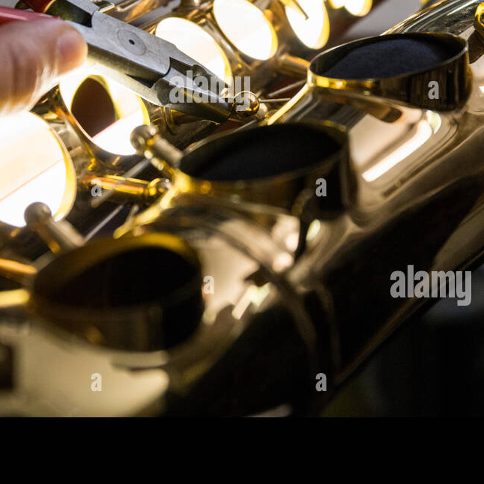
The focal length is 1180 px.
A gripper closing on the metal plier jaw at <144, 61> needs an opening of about 0.7 inches.
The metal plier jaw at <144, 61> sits 14.5 inches from the camera.
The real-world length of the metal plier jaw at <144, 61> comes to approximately 2.6 inches.
